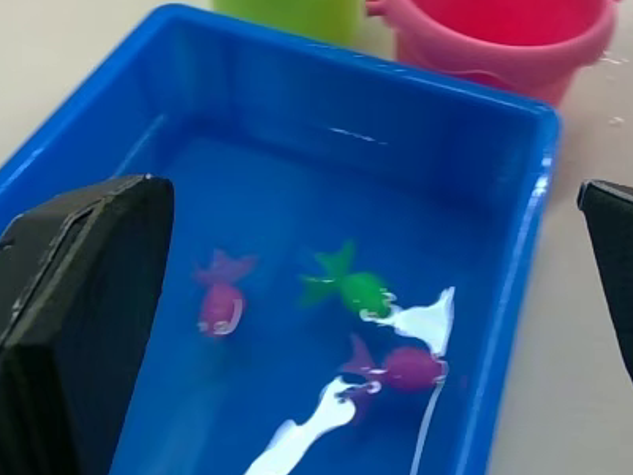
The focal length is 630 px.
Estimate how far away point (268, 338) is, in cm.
24.6
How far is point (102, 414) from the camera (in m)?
0.069
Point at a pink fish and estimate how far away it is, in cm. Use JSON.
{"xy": [223, 306], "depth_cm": 25.3}
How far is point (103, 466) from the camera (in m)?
0.070
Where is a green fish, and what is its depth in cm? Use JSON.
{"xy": [363, 290], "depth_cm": 25.5}
